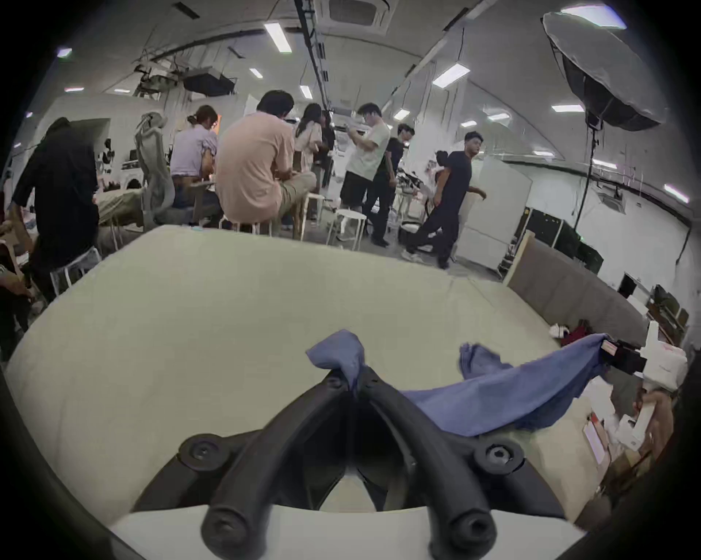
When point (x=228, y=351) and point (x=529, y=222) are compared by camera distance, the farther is point (x=529, y=222).
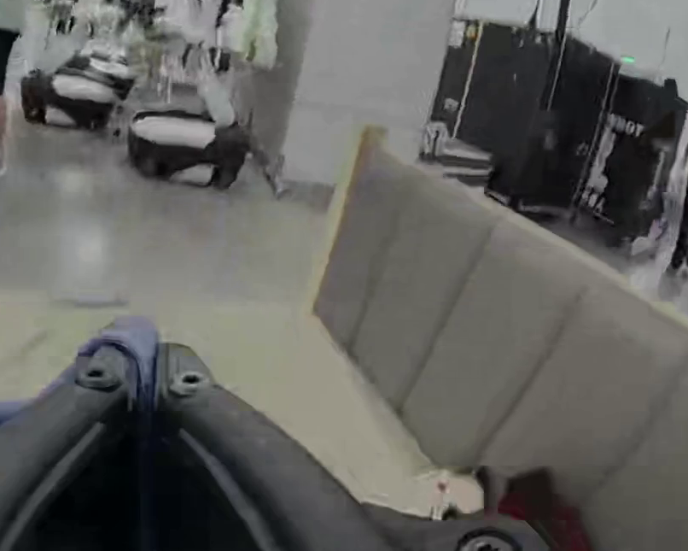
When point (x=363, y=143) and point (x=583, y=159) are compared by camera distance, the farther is point (x=583, y=159).
